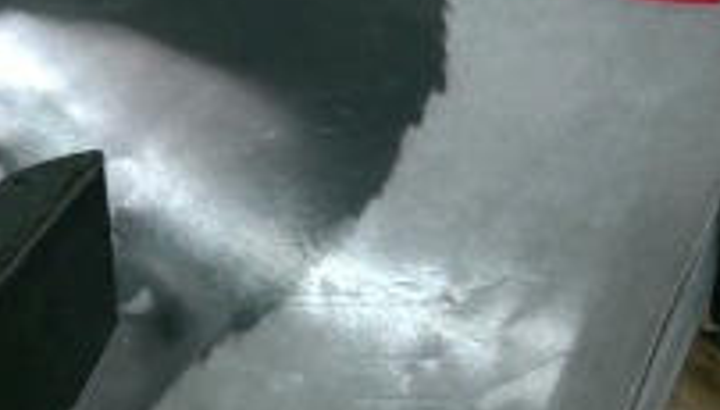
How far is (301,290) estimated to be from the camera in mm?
95

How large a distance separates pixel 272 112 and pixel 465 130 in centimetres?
2.6

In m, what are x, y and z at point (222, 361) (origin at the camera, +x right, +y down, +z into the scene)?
(-0.016, 0.018, 0.092)

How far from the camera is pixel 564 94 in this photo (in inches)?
4.17

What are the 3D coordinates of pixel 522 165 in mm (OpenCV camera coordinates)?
(21, -5, 101)

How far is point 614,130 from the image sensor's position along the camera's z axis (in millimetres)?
103

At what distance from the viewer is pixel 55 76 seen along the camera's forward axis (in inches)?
4.67

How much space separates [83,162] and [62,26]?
0.166ft

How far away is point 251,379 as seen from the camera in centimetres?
9.1

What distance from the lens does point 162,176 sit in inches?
4.01

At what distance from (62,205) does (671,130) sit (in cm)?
7.6

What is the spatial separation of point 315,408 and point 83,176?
37 mm

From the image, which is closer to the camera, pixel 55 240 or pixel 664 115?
pixel 55 240

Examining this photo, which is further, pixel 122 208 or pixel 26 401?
pixel 122 208

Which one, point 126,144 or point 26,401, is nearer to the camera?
point 26,401

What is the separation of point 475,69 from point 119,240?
5.4 cm

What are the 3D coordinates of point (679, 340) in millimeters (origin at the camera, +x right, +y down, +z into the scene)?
(36, 15, 91)

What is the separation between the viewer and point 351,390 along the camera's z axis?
0.295ft

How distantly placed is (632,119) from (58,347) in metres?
0.076

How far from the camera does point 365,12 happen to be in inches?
4.63

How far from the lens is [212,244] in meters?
0.098
